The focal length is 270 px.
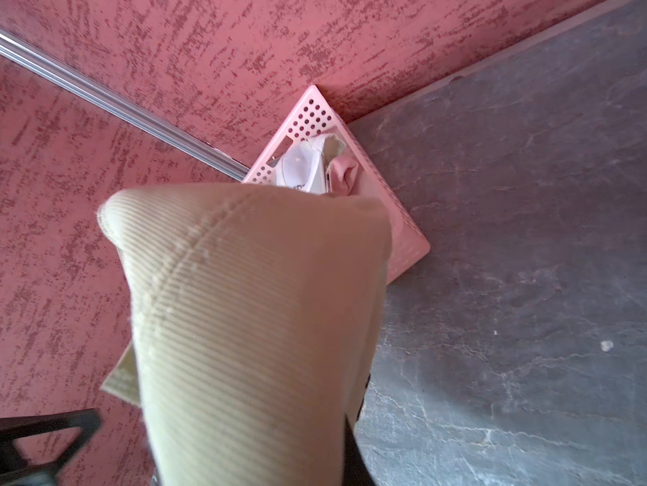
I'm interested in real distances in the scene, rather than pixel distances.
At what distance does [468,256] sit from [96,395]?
0.748 meters

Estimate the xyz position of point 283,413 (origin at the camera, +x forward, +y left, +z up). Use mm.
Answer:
(62, 9, -36)

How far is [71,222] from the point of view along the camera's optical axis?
53.7 cm

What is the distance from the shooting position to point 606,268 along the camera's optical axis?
8.55 inches

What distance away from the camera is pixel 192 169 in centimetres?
70.8

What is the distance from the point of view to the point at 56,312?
518 millimetres

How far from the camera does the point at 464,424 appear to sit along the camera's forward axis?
0.248 meters

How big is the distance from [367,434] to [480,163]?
30.3 centimetres

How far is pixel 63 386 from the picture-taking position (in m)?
0.522

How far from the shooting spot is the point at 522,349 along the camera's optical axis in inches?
9.33

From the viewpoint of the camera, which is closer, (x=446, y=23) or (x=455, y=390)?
(x=455, y=390)

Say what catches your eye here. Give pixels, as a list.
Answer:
- ribbed tan cloth [253, 314]

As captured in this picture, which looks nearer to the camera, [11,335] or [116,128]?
[11,335]

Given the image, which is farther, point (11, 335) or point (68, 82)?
point (68, 82)

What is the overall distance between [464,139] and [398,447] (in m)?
0.320

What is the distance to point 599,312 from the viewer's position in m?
0.213

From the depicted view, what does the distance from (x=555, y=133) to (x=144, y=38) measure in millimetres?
574

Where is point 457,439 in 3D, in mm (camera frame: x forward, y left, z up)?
(249, -117, -161)
